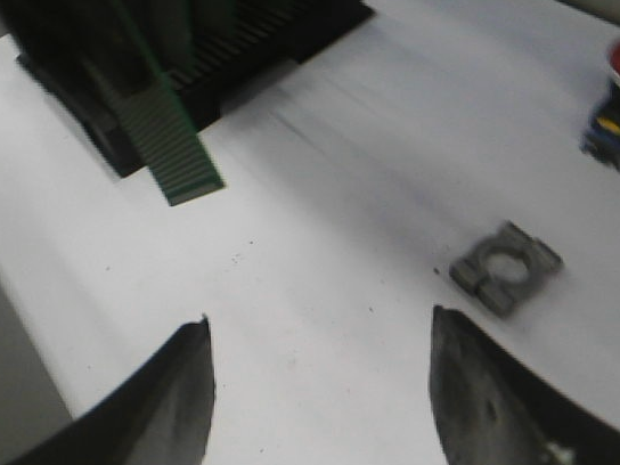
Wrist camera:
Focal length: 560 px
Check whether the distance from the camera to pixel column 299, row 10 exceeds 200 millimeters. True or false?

True.

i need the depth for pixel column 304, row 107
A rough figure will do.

About 448 millimeters.

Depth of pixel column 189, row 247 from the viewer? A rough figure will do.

About 380 millimeters.

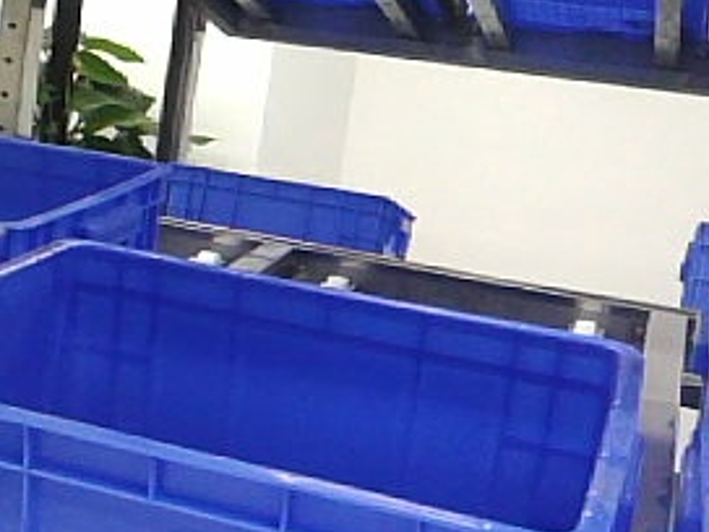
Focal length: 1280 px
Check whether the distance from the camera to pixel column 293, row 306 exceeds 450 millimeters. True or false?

True.

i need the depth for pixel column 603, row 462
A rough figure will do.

About 667 millimeters.

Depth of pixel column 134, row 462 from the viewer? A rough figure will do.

About 622 millimeters.

